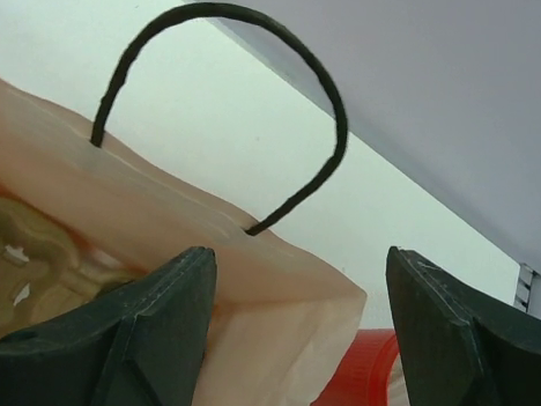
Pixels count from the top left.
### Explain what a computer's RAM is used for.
RAM temporarily holds the data and programs that a computer is currently using.

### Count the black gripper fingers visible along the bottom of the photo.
Two fingers

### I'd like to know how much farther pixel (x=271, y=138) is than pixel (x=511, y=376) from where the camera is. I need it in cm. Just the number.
46.8

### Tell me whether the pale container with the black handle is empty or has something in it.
It has something tan or yellowish in it.

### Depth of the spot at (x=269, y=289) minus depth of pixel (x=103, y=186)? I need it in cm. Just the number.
3.7

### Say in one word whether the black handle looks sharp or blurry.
Blurry

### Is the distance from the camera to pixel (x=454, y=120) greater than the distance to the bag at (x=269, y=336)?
yes

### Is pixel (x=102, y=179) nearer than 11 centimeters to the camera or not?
no

